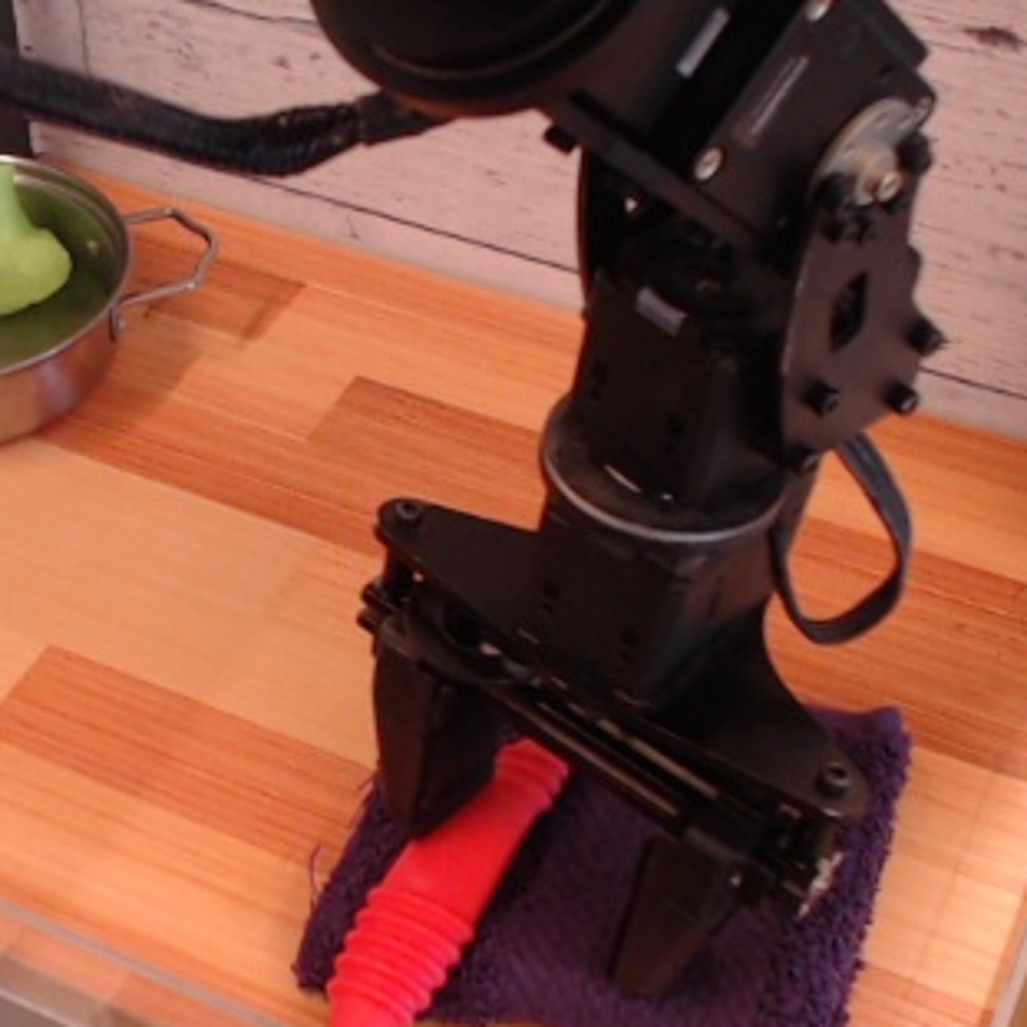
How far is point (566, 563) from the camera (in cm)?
33.5
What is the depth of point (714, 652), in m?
0.354
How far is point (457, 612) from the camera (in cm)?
37.3
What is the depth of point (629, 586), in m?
0.328
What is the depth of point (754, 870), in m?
0.346
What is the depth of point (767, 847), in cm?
34.5
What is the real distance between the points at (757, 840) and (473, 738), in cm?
7.4
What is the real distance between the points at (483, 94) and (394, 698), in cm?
18.3
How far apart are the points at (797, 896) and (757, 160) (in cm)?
14.6
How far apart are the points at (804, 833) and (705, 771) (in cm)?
2.4
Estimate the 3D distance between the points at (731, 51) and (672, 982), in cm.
18.7
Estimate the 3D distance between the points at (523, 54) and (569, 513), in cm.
11.5
